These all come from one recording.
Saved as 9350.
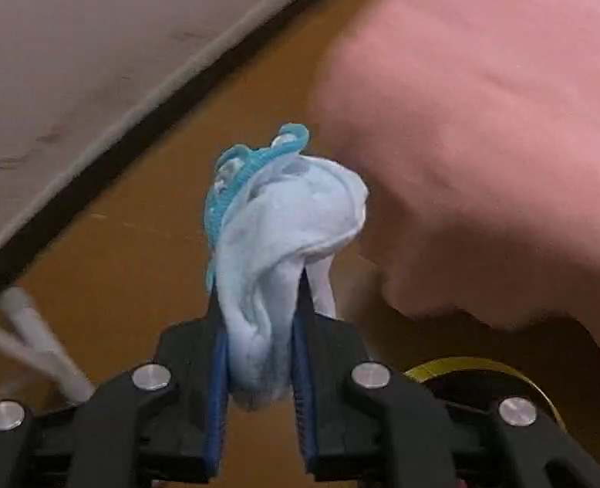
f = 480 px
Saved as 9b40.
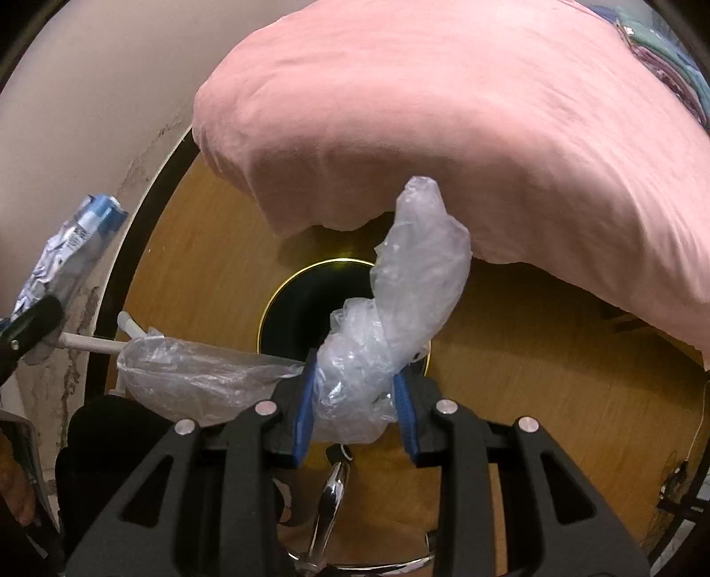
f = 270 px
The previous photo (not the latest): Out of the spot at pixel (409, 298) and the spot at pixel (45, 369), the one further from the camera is the spot at pixel (45, 369).
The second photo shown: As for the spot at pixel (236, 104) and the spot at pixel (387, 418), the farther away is the spot at pixel (236, 104).
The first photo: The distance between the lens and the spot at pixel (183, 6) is 0.922 meters.
